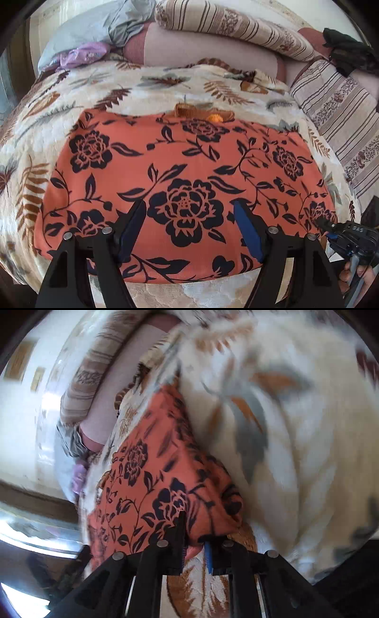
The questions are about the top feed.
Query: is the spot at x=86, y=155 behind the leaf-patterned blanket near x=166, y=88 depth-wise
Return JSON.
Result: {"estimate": false}
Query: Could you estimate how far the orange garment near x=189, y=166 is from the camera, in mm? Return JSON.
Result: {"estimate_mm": 178}
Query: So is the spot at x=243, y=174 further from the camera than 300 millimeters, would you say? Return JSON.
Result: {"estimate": false}
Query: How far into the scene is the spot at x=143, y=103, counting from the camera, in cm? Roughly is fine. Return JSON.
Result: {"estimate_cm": 29}
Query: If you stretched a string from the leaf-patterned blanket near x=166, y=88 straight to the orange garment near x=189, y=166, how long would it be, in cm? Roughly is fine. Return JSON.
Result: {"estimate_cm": 27}
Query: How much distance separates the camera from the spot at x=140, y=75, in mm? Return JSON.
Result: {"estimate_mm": 387}
